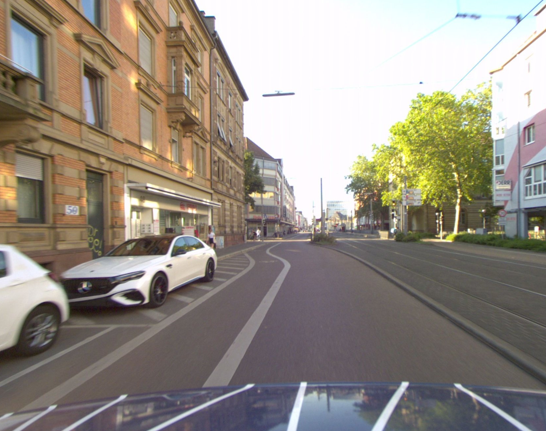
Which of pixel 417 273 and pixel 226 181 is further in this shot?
pixel 226 181

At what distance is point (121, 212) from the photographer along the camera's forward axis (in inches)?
516

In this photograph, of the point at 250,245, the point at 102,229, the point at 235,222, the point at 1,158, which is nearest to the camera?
the point at 1,158

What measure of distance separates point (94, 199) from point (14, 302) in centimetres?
998

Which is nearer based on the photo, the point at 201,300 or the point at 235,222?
the point at 201,300

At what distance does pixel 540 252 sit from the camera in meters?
17.2

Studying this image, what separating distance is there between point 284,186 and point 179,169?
195 ft

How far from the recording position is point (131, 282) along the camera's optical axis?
5.90 meters

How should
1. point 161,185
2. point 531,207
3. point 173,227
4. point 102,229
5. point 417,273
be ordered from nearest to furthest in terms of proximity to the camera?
point 417,273 < point 102,229 < point 161,185 < point 173,227 < point 531,207

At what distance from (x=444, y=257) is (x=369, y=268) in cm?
580

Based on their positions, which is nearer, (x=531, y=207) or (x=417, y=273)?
(x=417, y=273)

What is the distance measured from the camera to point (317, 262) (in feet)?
46.8

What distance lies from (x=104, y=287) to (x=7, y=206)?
16.1 feet

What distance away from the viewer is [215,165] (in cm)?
2523

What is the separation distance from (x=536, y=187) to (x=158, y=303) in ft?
89.0

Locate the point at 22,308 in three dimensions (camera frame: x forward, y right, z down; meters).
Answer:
(4.01, -3.05, 1.16)

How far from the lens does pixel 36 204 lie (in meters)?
9.75

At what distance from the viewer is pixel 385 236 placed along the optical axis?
117 ft

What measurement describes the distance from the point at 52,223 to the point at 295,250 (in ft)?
49.5

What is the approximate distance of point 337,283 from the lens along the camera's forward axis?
864 centimetres

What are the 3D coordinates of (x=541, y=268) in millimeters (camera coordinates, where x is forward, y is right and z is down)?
(10000, 9992, 1956)

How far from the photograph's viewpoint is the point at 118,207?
13.0 meters

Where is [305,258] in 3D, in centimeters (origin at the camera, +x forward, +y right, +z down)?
(1635, 188, 239)
